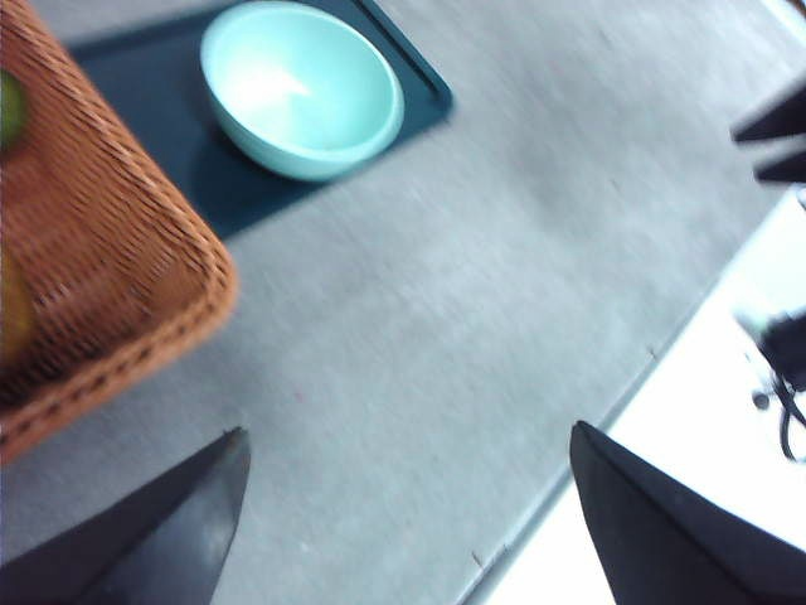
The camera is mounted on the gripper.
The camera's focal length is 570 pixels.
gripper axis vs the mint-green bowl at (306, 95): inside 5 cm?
no
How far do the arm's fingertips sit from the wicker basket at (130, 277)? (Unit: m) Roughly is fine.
Looks like 0.24 m.
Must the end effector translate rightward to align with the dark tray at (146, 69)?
no
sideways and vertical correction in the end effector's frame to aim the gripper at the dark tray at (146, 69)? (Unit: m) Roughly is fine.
The gripper should go 0.18 m left and 0.08 m up.
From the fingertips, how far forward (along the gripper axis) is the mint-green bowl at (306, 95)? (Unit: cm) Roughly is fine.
Around 33 cm to go.
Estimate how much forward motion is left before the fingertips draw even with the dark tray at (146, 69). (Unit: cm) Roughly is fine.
About 30 cm.
